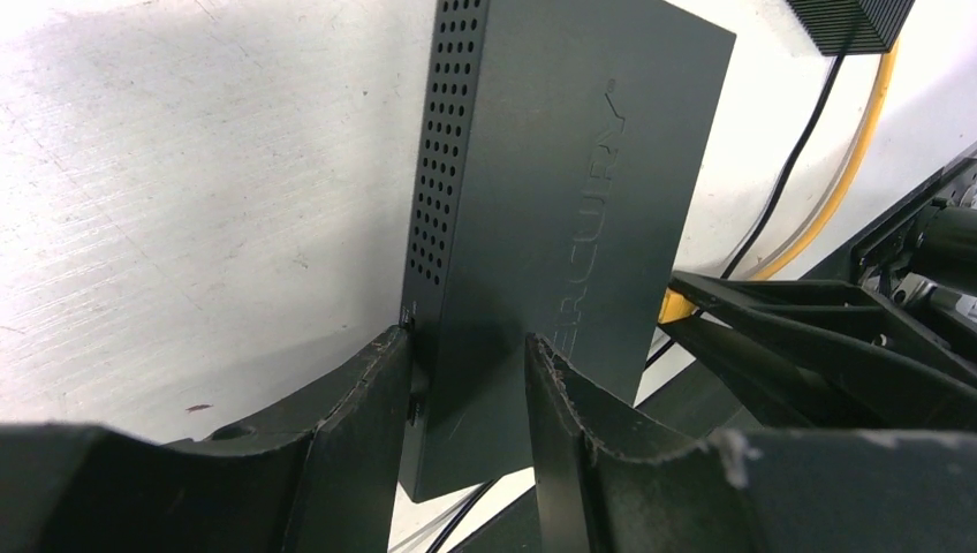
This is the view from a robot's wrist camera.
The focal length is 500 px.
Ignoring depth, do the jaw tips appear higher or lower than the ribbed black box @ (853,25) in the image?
lower
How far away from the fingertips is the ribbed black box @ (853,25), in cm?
21.5
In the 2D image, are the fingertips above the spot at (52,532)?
yes
